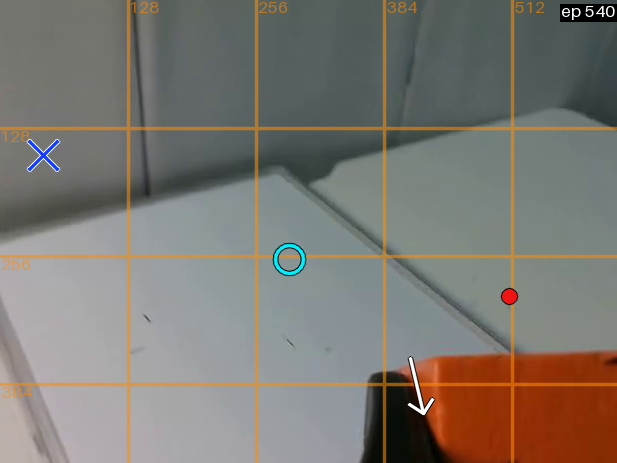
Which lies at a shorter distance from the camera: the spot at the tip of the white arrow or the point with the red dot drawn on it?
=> The spot at the tip of the white arrow.
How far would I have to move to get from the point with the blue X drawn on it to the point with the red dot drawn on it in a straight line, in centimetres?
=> 52.3 cm.
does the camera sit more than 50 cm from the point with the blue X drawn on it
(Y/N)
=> Y.
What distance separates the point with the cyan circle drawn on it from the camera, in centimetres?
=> 68.9 cm.
